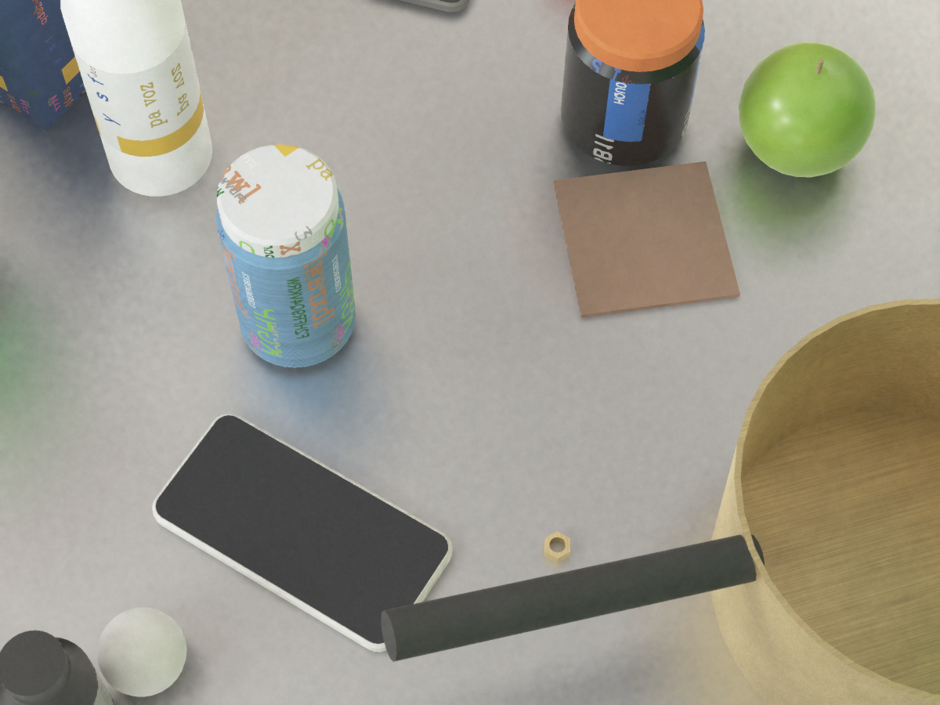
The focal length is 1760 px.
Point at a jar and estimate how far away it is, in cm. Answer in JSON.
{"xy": [630, 77], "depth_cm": 93.9}
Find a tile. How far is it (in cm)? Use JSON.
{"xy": [645, 239], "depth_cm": 98.8}
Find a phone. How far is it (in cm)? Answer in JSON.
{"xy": [301, 529], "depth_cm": 90.0}
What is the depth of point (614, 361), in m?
0.955
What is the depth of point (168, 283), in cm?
97.7
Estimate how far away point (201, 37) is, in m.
1.057
